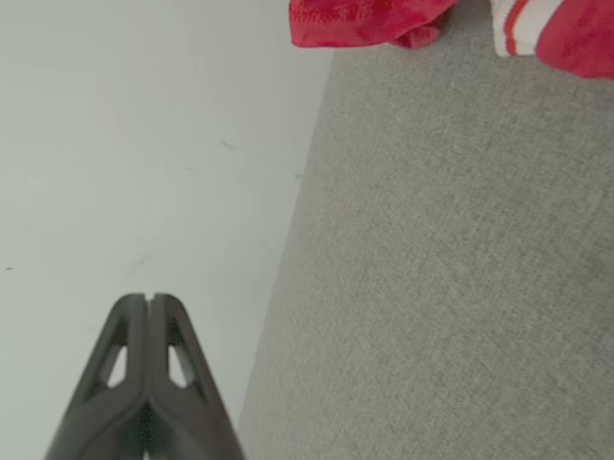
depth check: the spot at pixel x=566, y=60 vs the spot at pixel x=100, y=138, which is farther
The spot at pixel x=100, y=138.
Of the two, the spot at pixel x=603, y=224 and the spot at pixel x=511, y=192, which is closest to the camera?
The spot at pixel x=603, y=224.
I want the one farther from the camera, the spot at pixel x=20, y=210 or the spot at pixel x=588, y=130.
The spot at pixel x=20, y=210.
